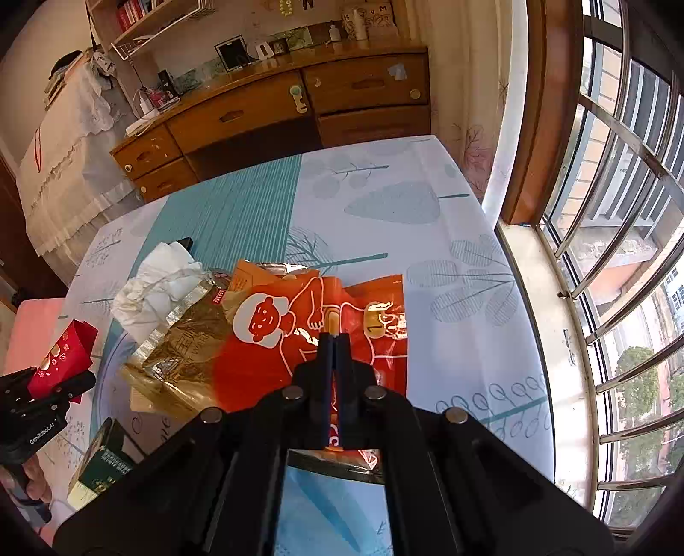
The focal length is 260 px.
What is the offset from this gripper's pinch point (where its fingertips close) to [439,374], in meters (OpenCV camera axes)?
(0.060, 0.026, 0.006)

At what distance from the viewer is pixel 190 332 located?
0.135 metres

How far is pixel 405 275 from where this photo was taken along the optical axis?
181 millimetres

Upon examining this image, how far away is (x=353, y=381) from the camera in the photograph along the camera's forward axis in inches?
3.31

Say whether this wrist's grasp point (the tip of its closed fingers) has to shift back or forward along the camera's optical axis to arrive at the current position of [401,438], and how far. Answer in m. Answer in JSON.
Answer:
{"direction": "back", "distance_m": 0.073}

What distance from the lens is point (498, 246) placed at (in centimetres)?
17.8

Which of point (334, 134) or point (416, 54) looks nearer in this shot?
point (416, 54)

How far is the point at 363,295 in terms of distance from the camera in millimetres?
143

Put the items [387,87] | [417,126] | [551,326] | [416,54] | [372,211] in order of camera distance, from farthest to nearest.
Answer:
[417,126], [387,87], [416,54], [551,326], [372,211]

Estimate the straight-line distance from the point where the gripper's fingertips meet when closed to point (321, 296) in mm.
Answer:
24

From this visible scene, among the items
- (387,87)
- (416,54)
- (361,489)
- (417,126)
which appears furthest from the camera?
(417,126)

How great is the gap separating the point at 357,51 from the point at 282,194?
53.8 cm

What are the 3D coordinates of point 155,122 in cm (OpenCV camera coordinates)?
(-60.2, -48.8, 62.5)

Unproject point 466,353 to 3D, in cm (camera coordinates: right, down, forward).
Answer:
(8.0, 5.2, 13.8)

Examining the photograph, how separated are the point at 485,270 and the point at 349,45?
0.820 meters

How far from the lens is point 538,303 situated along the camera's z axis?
0.458 m

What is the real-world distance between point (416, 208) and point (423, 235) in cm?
3.2

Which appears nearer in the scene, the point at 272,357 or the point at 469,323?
the point at 272,357

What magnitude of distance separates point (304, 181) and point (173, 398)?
0.784 ft

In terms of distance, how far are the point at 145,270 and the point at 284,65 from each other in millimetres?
663

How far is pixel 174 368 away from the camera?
0.119 m

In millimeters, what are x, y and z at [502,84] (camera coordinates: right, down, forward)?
(258, -280, 263)

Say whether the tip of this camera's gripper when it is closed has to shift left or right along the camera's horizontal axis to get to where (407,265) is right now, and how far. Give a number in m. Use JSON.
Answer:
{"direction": "right", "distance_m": 0.052}

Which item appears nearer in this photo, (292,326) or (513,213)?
(292,326)

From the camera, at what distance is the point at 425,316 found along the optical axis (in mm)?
159

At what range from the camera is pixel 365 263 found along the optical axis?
0.637ft

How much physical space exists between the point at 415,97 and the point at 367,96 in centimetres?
13.7
